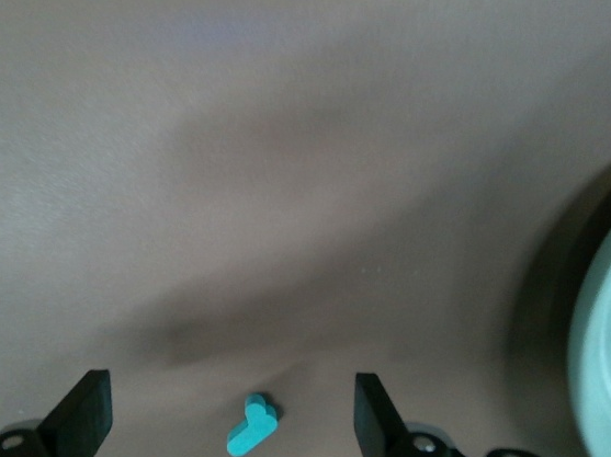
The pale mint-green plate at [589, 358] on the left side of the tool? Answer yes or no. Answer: no
